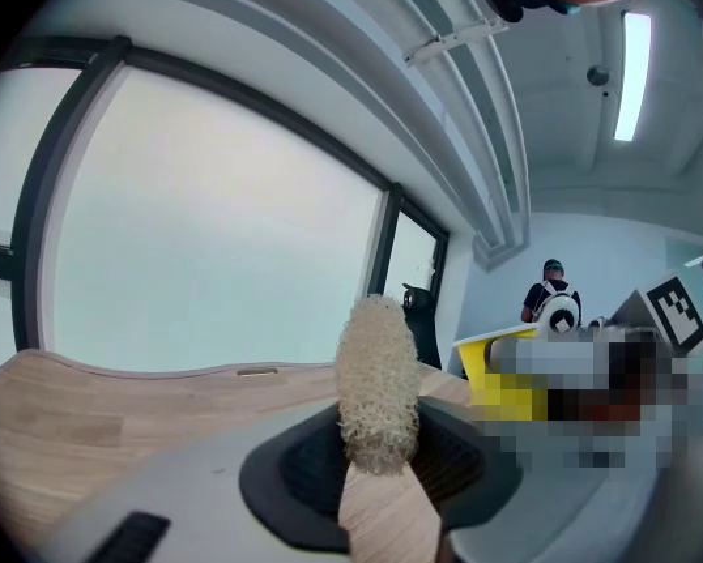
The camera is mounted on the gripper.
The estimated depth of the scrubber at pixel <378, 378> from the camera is 87 mm.
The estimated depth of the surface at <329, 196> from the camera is 1036 mm.
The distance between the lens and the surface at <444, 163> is 1163 mm.
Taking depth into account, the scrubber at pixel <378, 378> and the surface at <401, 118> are 1181 mm apart.
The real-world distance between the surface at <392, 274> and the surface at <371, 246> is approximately 281 mm.
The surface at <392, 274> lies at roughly 1396 mm from the camera.
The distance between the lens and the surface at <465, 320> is 1770 mm.
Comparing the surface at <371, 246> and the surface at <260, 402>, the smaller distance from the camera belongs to the surface at <260, 402>.
